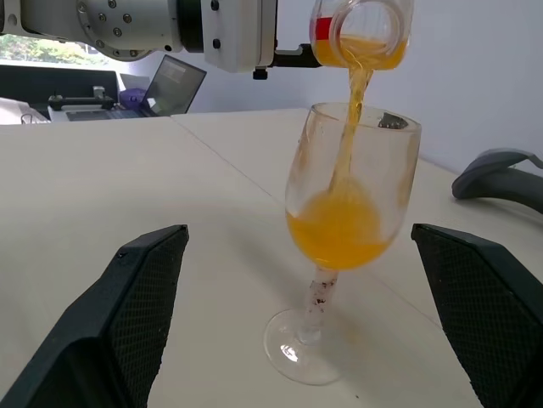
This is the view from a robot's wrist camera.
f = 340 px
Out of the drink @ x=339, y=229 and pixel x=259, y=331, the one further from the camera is pixel x=259, y=331.
